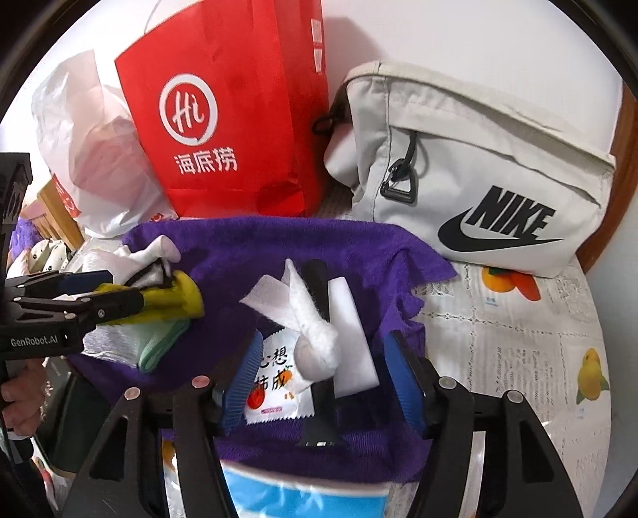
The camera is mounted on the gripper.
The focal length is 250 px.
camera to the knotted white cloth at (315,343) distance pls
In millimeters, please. 134 mm.
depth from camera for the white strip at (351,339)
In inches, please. 5.8 in.
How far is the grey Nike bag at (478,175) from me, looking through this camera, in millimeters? 161 mm.
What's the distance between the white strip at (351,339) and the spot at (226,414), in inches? 3.8 in.
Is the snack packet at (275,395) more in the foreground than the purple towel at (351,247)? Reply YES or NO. YES.
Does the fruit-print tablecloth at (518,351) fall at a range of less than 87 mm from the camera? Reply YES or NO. NO.
